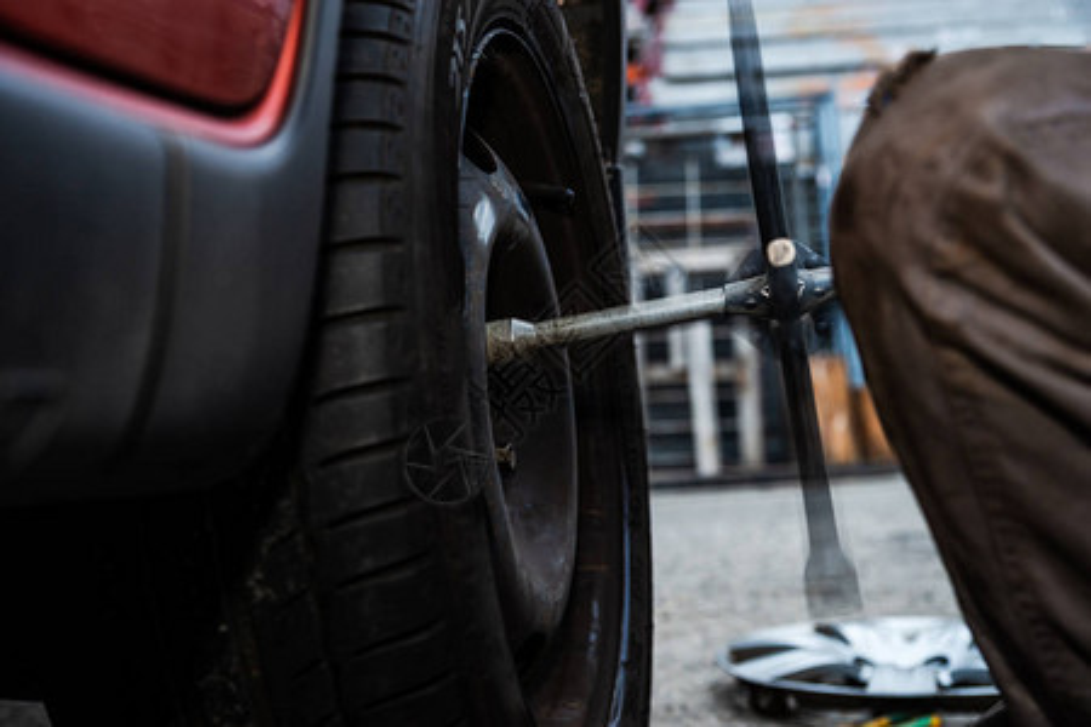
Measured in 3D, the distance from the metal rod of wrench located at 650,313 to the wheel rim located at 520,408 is ten centimetres.
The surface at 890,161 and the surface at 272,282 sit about twenty-six centimetres from each other.
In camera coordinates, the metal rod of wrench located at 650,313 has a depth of ninety-one centimetres.
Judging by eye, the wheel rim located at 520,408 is ninety-six centimetres from the camera.
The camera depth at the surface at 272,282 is sixty-four centimetres.
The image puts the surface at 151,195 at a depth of sixty-one centimetres.
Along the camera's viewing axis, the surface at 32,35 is fifty-nine centimetres out.
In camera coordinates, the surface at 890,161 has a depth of sixty-six centimetres.
